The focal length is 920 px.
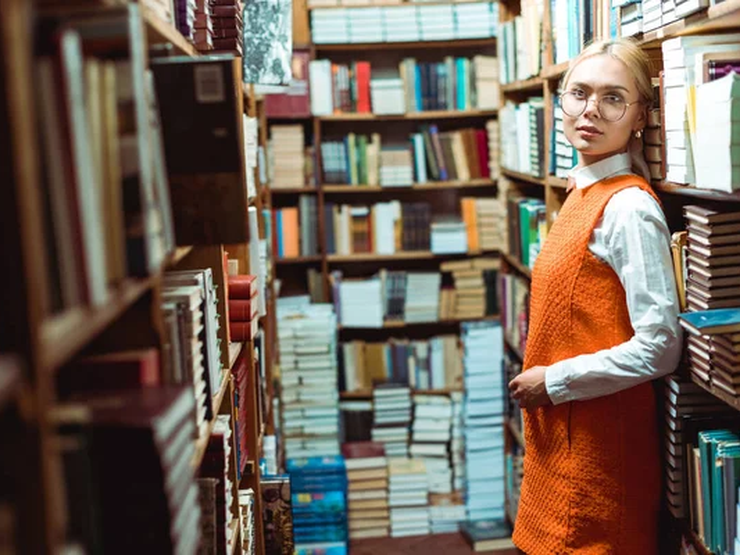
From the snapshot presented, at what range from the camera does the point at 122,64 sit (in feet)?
3.86

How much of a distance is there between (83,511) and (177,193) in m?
0.74

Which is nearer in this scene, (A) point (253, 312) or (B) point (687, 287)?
(B) point (687, 287)

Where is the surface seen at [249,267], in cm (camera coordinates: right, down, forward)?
(-38, -3, 293)

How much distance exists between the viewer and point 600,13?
264 centimetres

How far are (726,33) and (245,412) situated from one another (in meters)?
1.65

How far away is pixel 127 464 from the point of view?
1.13 meters

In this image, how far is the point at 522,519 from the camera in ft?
7.80

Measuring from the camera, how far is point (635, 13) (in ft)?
7.56

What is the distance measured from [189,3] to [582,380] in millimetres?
1222

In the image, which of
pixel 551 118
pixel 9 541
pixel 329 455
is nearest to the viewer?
pixel 9 541

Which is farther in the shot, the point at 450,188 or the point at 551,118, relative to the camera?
the point at 450,188

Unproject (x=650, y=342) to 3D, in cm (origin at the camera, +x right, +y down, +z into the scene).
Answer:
(62, 14, 203)

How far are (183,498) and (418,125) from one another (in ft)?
13.5

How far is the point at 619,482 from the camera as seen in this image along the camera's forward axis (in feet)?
7.12

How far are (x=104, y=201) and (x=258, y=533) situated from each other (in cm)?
196

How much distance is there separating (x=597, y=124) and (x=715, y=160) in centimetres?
48

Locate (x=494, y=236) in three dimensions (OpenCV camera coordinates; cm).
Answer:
(66, -22, 487)

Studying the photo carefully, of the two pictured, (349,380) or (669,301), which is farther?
(349,380)

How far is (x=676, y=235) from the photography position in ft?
7.06

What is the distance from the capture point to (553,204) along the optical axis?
3.22 metres

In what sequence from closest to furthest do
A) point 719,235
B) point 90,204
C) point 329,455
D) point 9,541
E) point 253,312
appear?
1. point 9,541
2. point 90,204
3. point 719,235
4. point 253,312
5. point 329,455

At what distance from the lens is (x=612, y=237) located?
2.07 metres
